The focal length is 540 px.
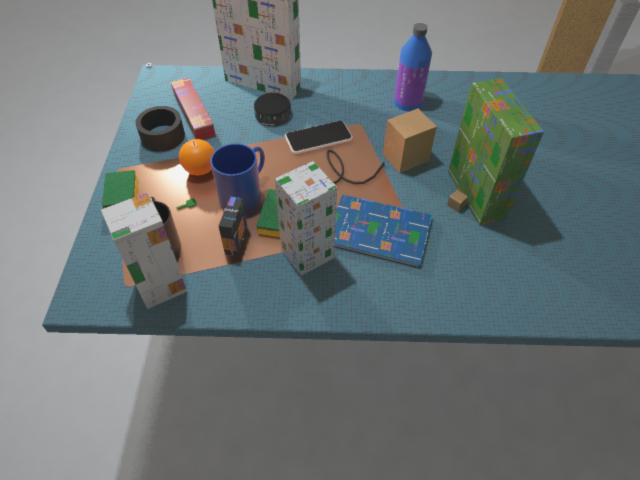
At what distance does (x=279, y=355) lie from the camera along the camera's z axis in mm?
1671

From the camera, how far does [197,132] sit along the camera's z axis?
1.180m

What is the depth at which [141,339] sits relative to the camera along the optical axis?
5.587ft

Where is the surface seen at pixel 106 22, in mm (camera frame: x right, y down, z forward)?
(-1127, -1149, 2833)

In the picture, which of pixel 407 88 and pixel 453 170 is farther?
pixel 407 88

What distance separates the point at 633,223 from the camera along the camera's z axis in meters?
1.058

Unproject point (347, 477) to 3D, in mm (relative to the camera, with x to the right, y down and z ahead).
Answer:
(74, 643, 1452)

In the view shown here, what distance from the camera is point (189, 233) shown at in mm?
1039

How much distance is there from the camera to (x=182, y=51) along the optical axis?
267.3 cm

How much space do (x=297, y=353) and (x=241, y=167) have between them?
775 millimetres

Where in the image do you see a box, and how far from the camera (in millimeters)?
(409,140), 1075 millimeters

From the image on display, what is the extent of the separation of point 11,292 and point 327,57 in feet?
5.701

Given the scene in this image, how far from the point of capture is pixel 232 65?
4.224 ft

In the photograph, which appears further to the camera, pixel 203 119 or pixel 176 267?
pixel 203 119

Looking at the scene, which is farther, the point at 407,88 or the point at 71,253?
the point at 407,88

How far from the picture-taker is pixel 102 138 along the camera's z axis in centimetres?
227.9

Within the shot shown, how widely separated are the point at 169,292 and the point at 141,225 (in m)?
0.178

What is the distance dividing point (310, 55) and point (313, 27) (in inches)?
9.96
